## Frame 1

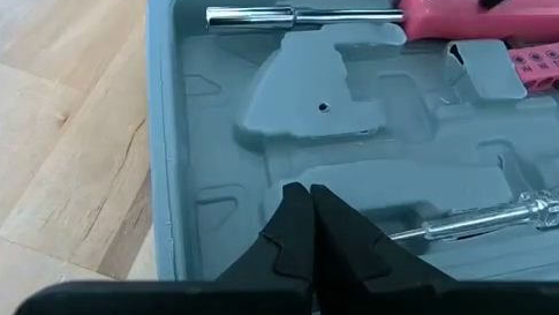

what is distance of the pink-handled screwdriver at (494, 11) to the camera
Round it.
16 centimetres
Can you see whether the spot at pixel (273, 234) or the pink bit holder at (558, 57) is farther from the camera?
the pink bit holder at (558, 57)
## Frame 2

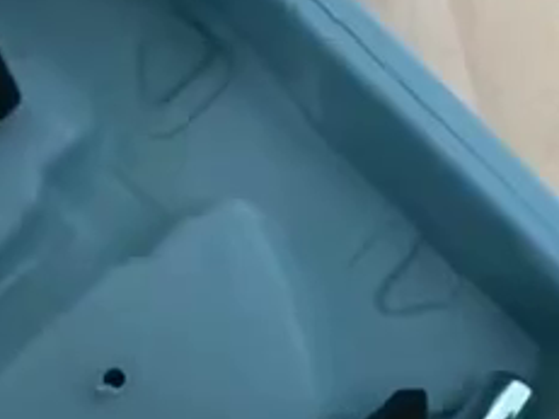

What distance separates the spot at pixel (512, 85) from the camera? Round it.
13 centimetres
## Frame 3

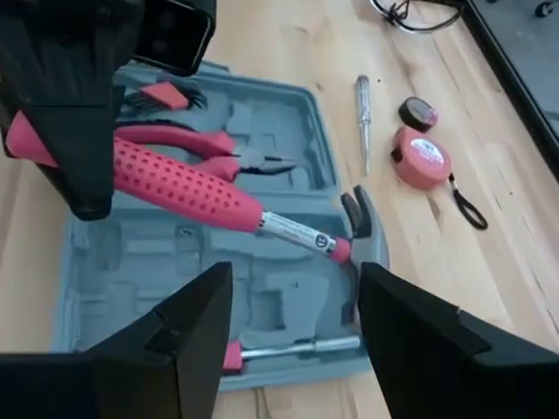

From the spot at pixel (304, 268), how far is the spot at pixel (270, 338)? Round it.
6 centimetres
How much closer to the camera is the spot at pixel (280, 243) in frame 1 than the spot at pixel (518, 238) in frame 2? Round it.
4 centimetres
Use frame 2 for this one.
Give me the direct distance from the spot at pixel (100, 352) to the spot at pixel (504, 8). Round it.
9 centimetres
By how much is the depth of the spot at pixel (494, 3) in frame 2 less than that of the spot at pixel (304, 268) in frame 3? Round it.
15 centimetres
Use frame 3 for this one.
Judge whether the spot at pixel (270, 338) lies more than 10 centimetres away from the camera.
yes
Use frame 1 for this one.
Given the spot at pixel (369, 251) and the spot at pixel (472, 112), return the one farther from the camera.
the spot at pixel (472, 112)
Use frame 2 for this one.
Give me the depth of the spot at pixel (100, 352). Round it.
12 centimetres
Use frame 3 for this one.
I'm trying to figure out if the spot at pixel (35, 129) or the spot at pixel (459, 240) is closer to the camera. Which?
the spot at pixel (35, 129)
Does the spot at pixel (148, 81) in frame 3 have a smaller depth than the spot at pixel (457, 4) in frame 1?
no
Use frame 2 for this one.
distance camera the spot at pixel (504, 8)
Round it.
13 centimetres
